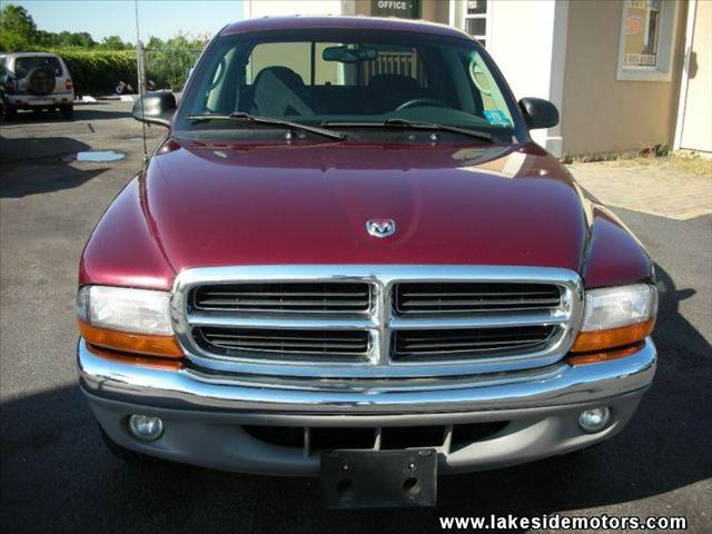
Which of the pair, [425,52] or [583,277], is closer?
[583,277]

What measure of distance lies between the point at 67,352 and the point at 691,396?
3.47m

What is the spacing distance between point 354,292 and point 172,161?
118cm

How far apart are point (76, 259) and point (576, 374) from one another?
4.97 metres

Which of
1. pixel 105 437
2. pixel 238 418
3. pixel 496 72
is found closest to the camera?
pixel 238 418

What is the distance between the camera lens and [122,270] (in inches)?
87.7

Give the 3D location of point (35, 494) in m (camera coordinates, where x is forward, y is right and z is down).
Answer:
(2.82, -1.26, 0.90)

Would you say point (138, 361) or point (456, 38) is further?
point (456, 38)

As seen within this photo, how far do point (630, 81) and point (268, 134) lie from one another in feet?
32.9

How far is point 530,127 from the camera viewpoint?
12.7ft

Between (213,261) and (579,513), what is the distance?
1.70 meters

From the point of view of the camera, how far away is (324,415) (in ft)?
6.94

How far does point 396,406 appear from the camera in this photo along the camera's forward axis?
6.94 feet

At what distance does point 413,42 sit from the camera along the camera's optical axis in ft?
12.9

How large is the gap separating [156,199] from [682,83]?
470 inches

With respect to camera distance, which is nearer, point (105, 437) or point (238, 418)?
point (238, 418)

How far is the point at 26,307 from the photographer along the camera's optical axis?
4965 mm

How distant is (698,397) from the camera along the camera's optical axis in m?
3.69

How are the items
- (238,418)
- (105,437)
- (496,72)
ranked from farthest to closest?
(496,72) > (105,437) > (238,418)

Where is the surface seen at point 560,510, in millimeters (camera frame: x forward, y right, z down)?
(2744, 783, 933)

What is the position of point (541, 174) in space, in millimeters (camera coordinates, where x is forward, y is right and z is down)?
(2908, 753, -378)

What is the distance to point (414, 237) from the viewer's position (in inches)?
88.4

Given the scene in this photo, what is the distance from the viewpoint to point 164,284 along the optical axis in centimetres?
216
